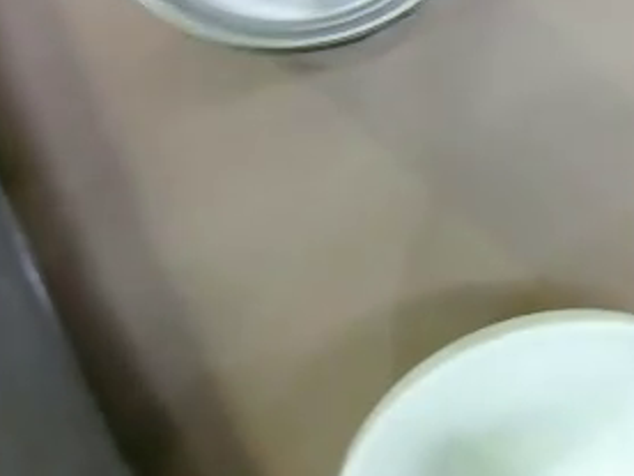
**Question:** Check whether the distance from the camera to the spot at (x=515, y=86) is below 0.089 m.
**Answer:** No.

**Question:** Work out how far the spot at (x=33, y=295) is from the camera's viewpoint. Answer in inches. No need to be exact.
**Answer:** The depth is 8 in.

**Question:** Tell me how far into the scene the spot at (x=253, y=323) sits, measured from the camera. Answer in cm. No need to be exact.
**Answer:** Estimated at 21 cm.

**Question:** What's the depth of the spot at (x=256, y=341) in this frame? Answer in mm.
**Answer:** It's about 207 mm away.

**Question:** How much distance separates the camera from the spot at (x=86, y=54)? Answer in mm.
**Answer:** That's 191 mm.

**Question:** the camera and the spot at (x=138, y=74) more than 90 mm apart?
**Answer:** Yes.

